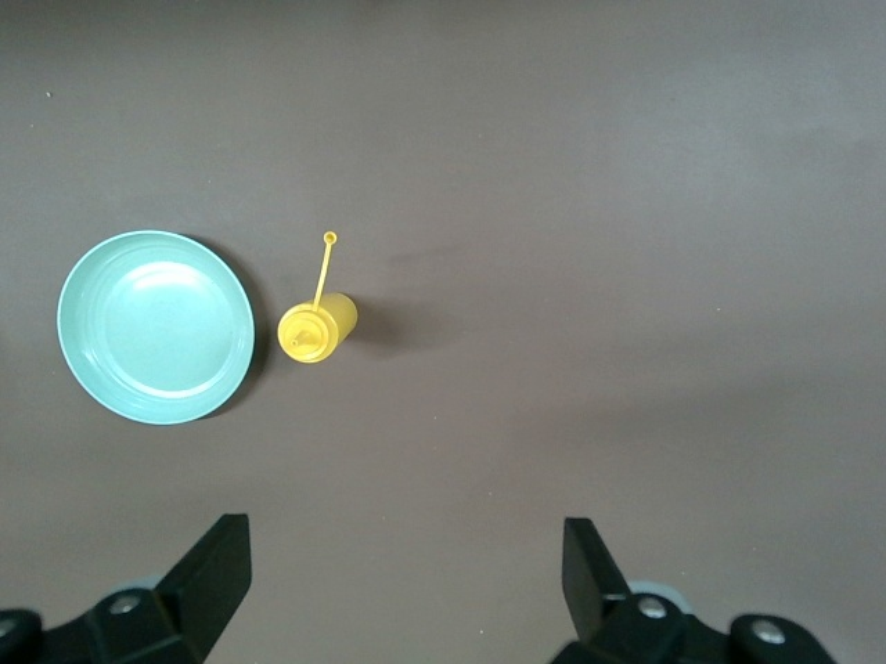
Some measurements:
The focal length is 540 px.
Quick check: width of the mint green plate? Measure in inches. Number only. 7.7
